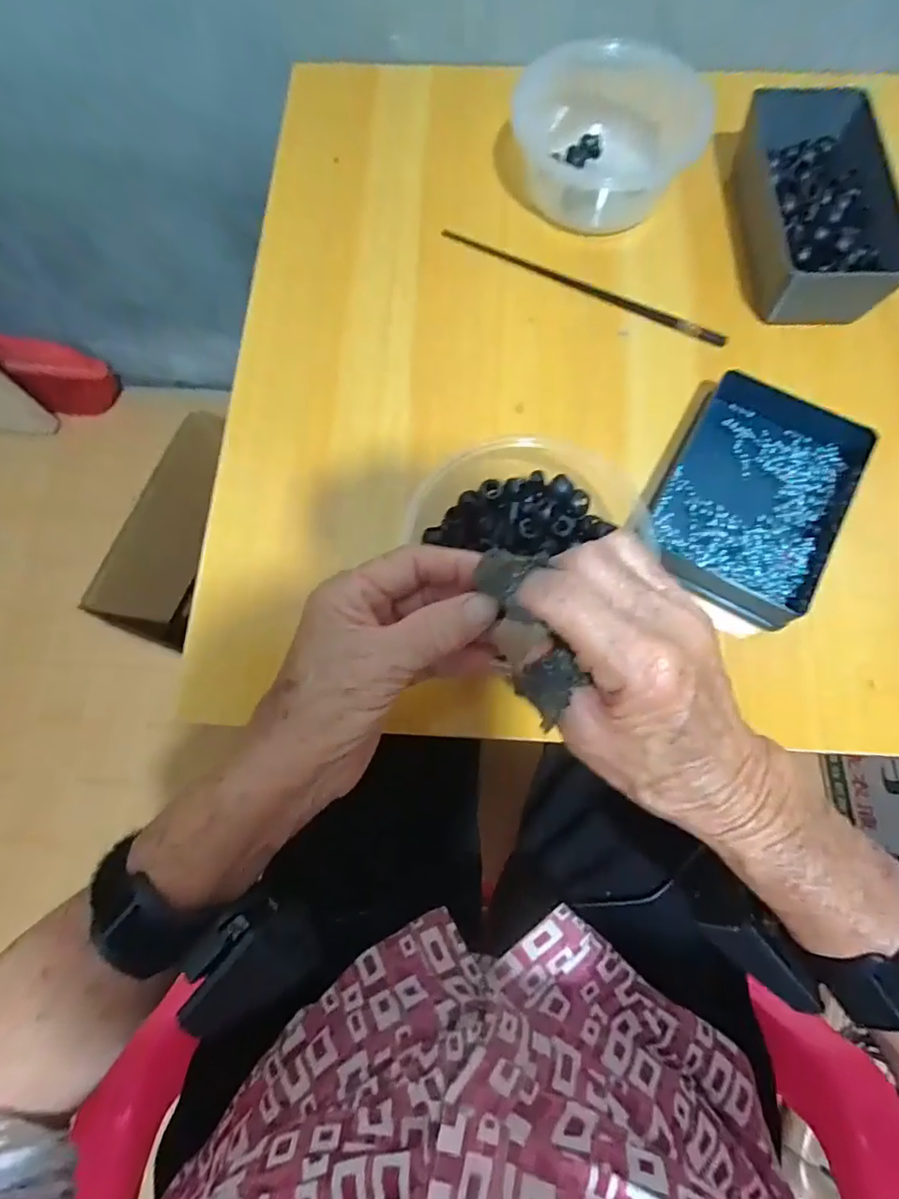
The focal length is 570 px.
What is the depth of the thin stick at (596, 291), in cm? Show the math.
Edge pixels: (440, 231), (726, 343)
Actual span ≈ 23.5 cm
Apparent span = √((726 − 440)² + (343 − 231)²) = 307 px
Depth = focal length × actual span ÷ apparent span = 570 × 23.5 ÷ 307 = 43.6 cm
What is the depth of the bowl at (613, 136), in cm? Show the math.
Edge pixels: (510, 129), (714, 129)
Actual span ≈ 16.0 cm
Apparent span = 714 − 510 = 204 px
Depth = focal length × actual span ÷ apparent span = 570 × 16.0 ÷ 204 = 44.7 cm
